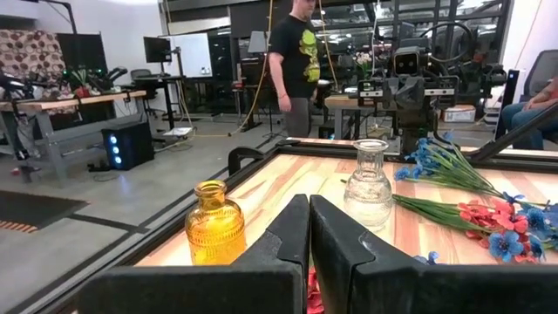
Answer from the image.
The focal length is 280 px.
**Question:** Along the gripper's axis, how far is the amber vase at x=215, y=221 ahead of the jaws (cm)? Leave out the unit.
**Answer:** 15.9

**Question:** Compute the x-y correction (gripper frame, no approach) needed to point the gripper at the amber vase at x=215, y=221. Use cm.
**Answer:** 8.0 to the left and 10.5 down

